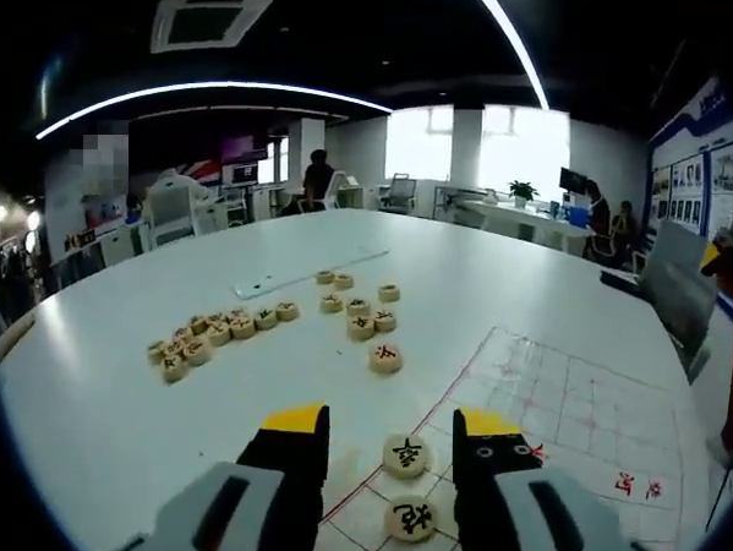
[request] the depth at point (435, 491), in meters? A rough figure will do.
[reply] About 0.1 meters.
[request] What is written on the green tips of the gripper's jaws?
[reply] The coloured parts near the jaw tips are yellow, not green, and no writing can be seen on them.
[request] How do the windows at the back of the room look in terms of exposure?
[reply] Overexposed and bright white
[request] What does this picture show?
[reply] A wide-angle view of an office shows a two-jawed gripper over a white table with round Chinese chess pieces and a sheet marked with a red grid, while people sit in the background.
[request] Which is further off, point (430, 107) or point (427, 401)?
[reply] Point (430, 107).
